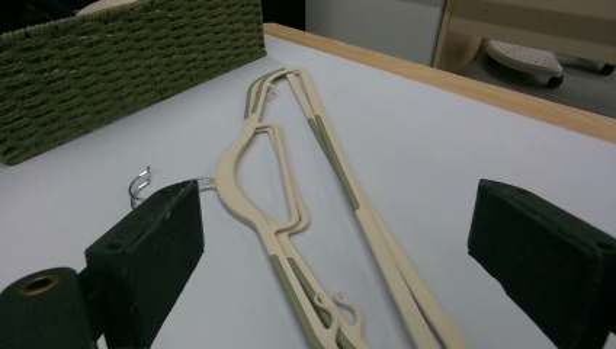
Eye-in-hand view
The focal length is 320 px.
Prompt: Tell me how far into the scene the surface at <599, 102> sits, measured from the camera. No need to be exact. Say it as you would aloud.
Response: One hundred forty-five centimetres

Prompt: Tell me how far it is between the surface at <400, 108> and the surface at <408, 309>. No need to be exact. Say it as you would aloud.
Response: Twenty-five centimetres

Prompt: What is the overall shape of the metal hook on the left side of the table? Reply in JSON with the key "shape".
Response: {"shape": "curved"}

Prompt: Work out how far the basket wall @ <131, 66> is from the camera's viewpoint. No need to be exact. Say it as you would aloud.
Response: Thirty-eight centimetres

Prompt: How far is the surface at <57, 263> from the basket wall @ <131, 66>? No need to be exact. Say it as you would aloud.
Response: Twenty-four centimetres

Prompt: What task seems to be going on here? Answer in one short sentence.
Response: A gripper seems to be reaching to pick up a clothes hanger.

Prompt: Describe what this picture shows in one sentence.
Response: Beige and green plastic clothes hangers lie on a white table near a green woven basket, seen between the dark fingers of a gripper.

